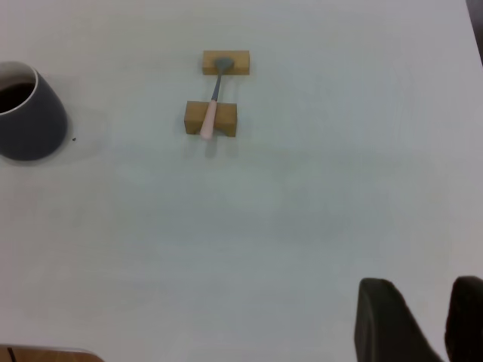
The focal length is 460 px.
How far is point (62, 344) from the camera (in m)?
0.45
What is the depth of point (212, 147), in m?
0.57
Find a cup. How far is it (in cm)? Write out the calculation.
Position in the image: (30, 120)
Endpoints: (34, 69), (34, 160)
Apparent span = 160 - 69 = 91 px
Physical span ~ 10.6 cm
Depth = focal length * physical span / apparent span = 460 * 10.6 / 91 = 53.6 cm
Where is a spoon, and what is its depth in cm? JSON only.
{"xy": [211, 105], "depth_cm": 57.2}
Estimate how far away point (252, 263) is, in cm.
49.3
